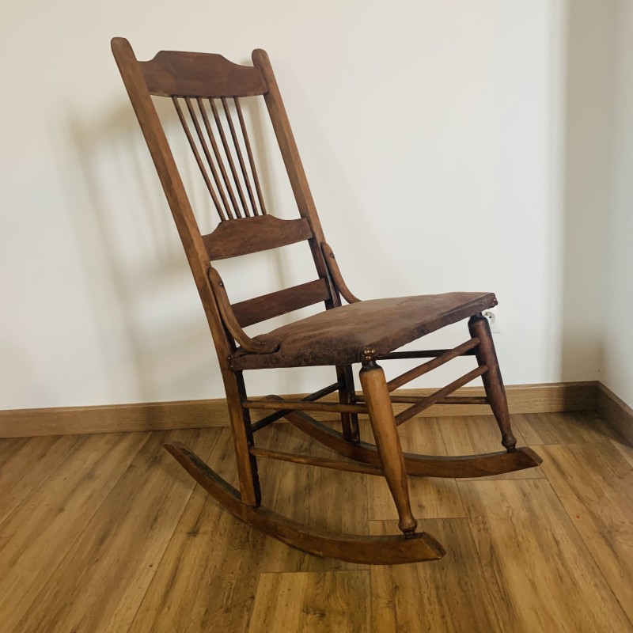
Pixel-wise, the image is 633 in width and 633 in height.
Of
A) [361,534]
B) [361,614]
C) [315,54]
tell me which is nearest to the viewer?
[361,614]

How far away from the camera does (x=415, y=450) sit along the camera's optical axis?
138cm

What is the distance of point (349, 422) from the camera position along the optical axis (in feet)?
4.33

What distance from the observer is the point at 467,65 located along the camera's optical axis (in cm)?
135

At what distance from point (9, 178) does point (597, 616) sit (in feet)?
5.02

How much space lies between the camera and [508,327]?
1.49m

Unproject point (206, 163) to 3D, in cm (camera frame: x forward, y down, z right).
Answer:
(146, -37, -27)

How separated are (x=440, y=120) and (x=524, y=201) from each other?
271 mm

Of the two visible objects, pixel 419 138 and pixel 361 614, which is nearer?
pixel 361 614

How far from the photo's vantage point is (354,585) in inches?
37.9

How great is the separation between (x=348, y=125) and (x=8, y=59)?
82cm

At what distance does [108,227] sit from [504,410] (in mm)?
1032

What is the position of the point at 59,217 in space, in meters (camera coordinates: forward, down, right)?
(1.52, -0.25, -0.64)

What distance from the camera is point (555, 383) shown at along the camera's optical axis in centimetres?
152

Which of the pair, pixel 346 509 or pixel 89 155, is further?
pixel 89 155

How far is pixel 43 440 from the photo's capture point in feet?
5.33

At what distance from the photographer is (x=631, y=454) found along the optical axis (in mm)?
1282

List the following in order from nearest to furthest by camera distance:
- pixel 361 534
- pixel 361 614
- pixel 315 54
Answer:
pixel 361 614
pixel 361 534
pixel 315 54

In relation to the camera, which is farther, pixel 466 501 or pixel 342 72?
pixel 342 72

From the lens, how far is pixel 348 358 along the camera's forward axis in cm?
90

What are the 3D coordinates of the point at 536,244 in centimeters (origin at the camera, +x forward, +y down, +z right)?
(143, -17, 52)

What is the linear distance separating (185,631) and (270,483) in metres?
0.42

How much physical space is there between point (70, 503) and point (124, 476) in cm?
13
